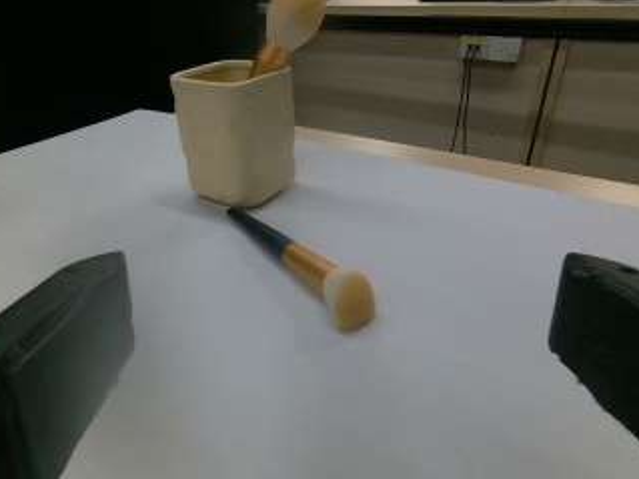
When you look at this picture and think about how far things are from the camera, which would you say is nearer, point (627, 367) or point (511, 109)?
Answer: Point (627, 367).
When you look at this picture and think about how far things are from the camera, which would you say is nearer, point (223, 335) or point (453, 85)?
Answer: Point (223, 335).
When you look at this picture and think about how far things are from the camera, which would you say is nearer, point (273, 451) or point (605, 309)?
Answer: Point (605, 309).
